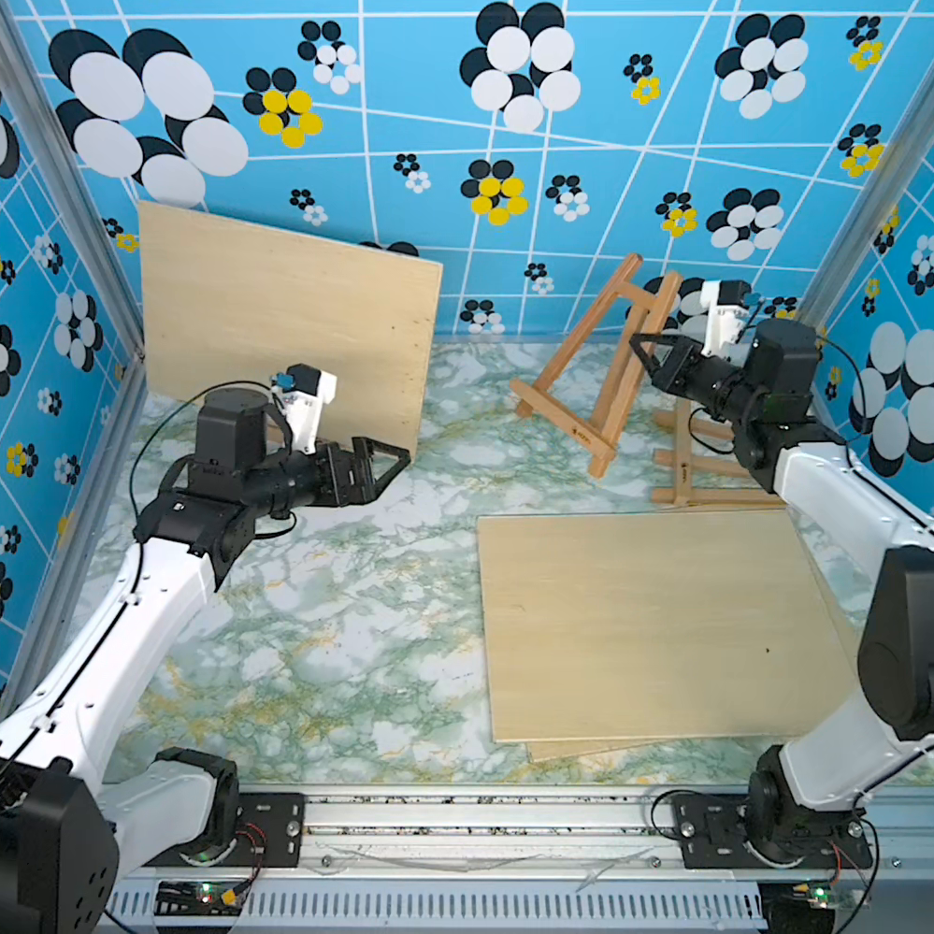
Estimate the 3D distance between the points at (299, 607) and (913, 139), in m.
1.047
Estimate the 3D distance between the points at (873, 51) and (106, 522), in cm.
122.3
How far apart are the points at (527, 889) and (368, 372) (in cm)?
62.3
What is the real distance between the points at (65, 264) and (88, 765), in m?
0.831
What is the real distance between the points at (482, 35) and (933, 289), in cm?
70.8
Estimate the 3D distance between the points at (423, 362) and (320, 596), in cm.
34.6
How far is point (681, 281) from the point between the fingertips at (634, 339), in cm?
8.9
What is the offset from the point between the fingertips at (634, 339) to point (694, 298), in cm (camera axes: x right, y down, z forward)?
4.8, -4.2, -7.3
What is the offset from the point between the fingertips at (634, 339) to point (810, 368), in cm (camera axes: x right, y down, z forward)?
11.3, 4.6, -20.0
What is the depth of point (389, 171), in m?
1.029
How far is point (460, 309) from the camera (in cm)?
123.2
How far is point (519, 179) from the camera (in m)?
1.033
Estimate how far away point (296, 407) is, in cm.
70.7
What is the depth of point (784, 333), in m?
0.699
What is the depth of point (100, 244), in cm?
108.1
